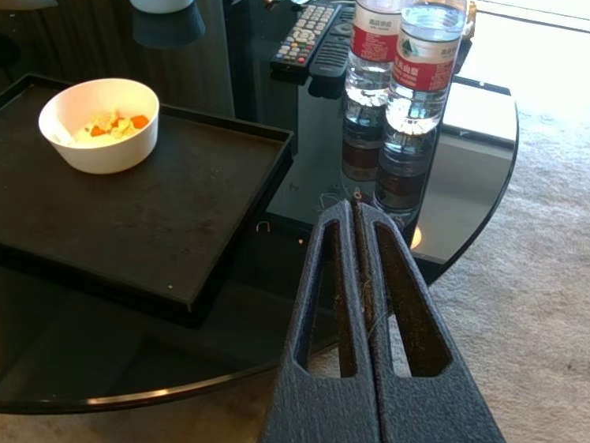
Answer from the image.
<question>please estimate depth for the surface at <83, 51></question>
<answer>73.4 cm</answer>
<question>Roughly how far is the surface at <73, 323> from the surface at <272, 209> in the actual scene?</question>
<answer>21.0 cm</answer>
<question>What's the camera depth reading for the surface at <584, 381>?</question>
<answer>85.8 cm</answer>
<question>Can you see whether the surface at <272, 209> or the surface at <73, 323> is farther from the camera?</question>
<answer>the surface at <272, 209></answer>
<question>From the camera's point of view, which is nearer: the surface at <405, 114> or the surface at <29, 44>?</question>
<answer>the surface at <405, 114></answer>
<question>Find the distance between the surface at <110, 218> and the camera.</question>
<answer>50.1 cm</answer>
